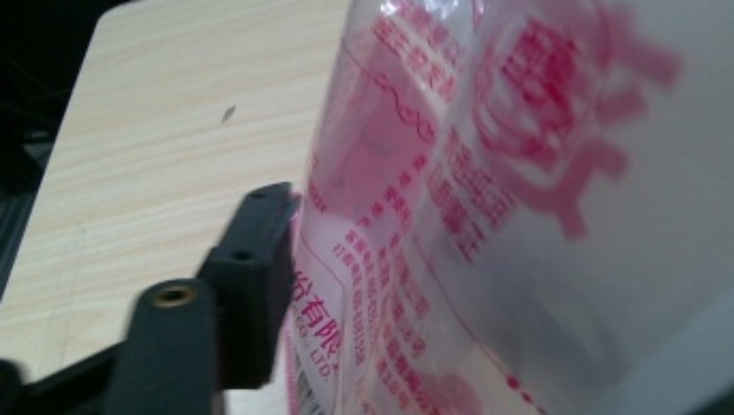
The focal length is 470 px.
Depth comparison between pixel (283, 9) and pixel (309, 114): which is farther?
Pixel (283, 9).

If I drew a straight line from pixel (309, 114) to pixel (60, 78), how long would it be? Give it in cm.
127.1cm.

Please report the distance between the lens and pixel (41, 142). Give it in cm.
117.6cm.

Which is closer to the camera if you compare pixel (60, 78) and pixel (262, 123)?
Pixel (262, 123).

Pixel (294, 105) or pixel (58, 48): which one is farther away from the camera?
Pixel (58, 48).

